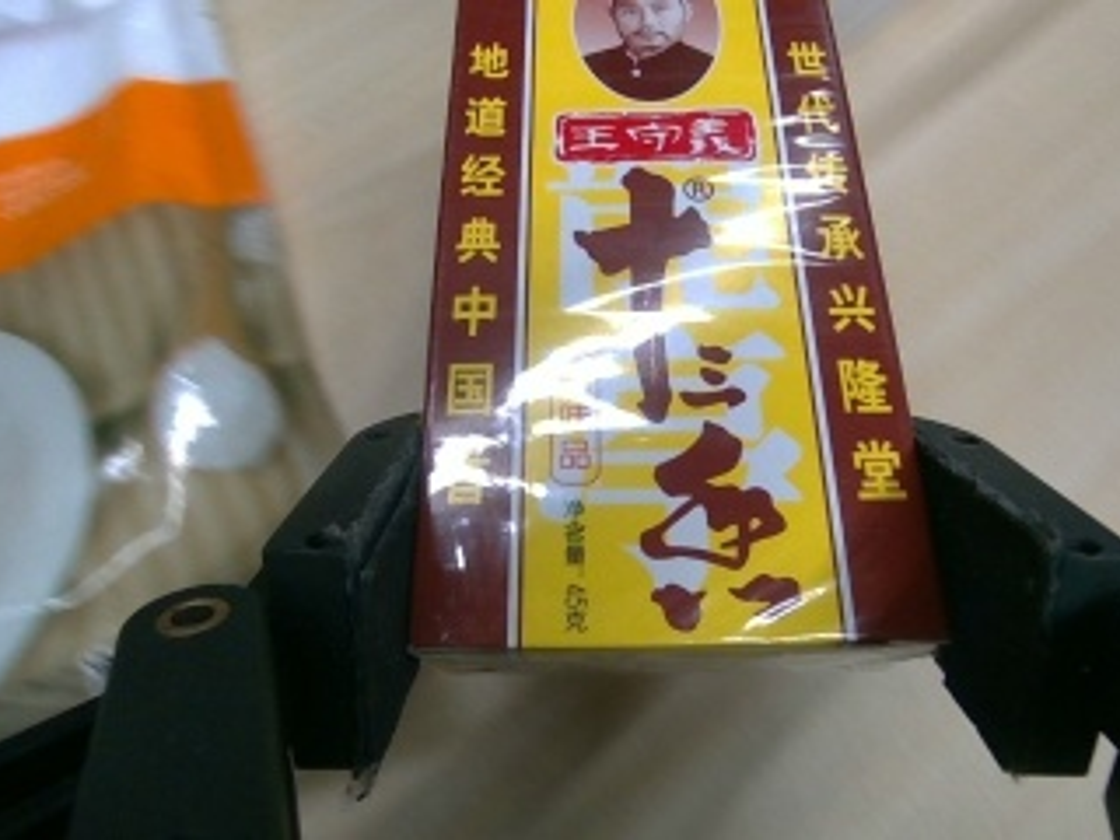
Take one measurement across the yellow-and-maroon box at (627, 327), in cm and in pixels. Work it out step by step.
Real size ≈ 5.1 cm
Opposite edges: (432, 327), (890, 327)
Size in the image = 890 - 432 = 458 px
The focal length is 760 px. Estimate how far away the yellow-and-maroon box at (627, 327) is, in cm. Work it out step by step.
Depth = focal length * real size / size in the image = 760 * 5.1 / 458 = 8.5 cm
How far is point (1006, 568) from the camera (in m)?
0.069
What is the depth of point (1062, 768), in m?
0.069
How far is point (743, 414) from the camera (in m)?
0.081
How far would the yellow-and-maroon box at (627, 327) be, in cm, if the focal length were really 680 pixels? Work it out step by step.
Depth = focal length * real size / size in the image = 680 * 5.1 / 458 = 7.6 cm
